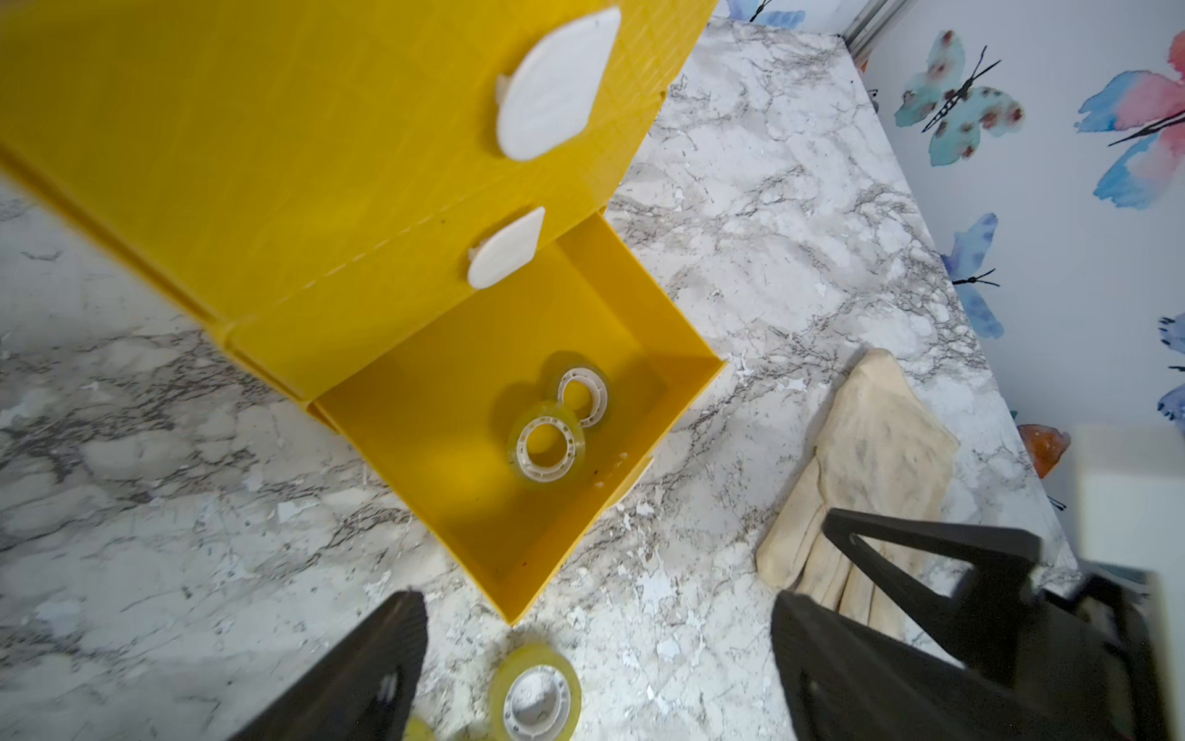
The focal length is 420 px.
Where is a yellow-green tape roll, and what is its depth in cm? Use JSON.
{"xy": [537, 685], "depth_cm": 23.7}
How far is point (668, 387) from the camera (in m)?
0.313
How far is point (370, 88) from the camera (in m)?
0.075
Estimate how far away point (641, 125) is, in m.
0.187
